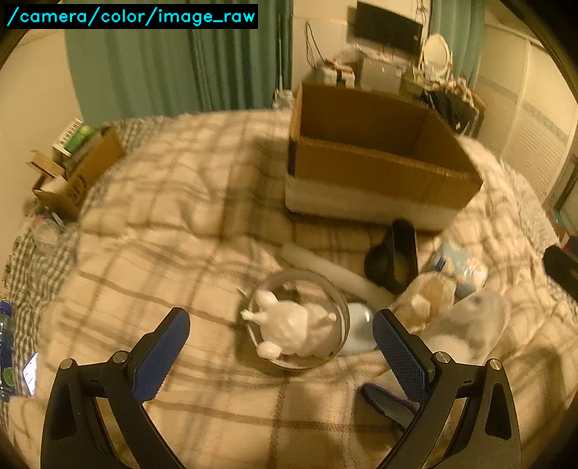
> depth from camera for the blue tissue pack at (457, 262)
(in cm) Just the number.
19.1
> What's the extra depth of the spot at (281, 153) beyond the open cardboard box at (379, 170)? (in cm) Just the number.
14.5
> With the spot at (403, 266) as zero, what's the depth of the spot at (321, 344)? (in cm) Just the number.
-3.1
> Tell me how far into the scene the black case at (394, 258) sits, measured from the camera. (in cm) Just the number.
18.5
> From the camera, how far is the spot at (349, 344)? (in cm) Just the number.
17.2
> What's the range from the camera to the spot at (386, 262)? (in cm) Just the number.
19.9
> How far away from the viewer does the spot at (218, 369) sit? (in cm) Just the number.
15.1
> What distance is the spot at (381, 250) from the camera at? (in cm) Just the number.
21.6
